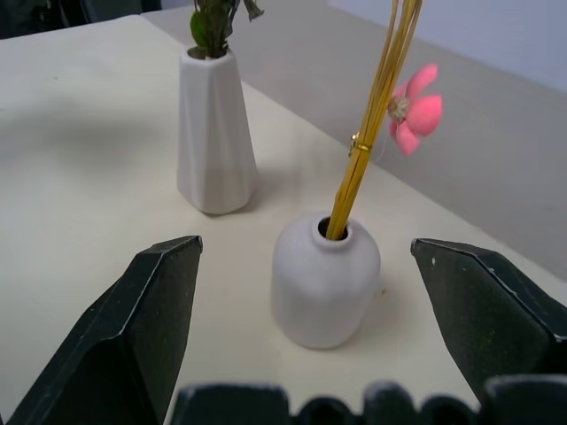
Of the spot at x=346, y=245 and the spot at x=426, y=269, nearest the camera position is the spot at x=426, y=269.
Of the short vase at x=325, y=279 and the spot at x=469, y=357, the camera is farther from the short vase at x=325, y=279.
The picture puts the spot at x=441, y=204 at a depth of 0.382 meters.
The spot at x=524, y=280 has a depth from the camera of 0.067 meters.
The z-distance from the camera to the spot at x=314, y=134 is 0.458 meters.
The camera depth at the spot at x=130, y=311 is 0.061 meters.
